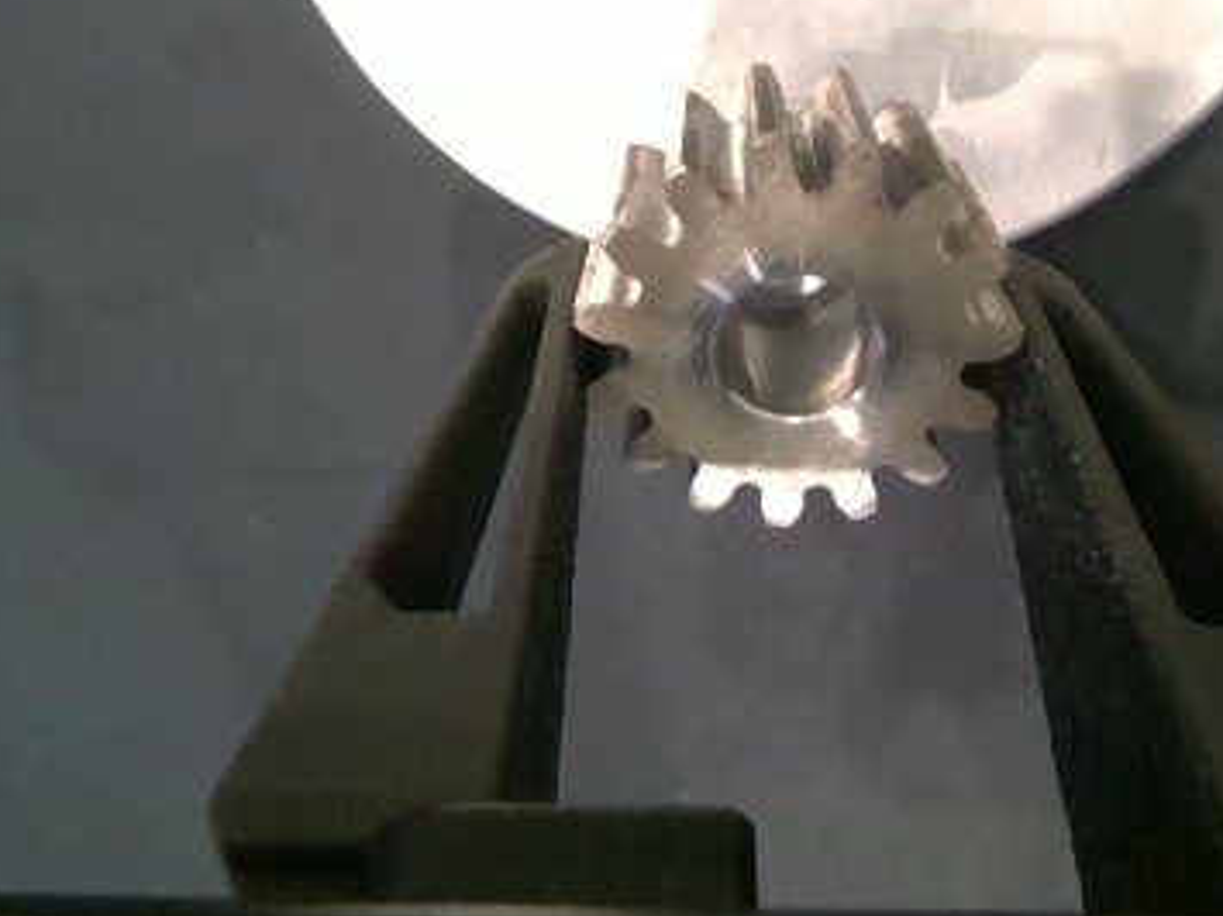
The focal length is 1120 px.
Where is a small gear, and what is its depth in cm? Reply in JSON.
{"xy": [800, 259], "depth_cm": 10.1}
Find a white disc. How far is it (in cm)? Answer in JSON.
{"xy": [1069, 8], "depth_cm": 14.6}
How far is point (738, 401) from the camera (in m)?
0.11
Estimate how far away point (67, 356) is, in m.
0.17
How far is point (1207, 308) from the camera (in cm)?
16.7
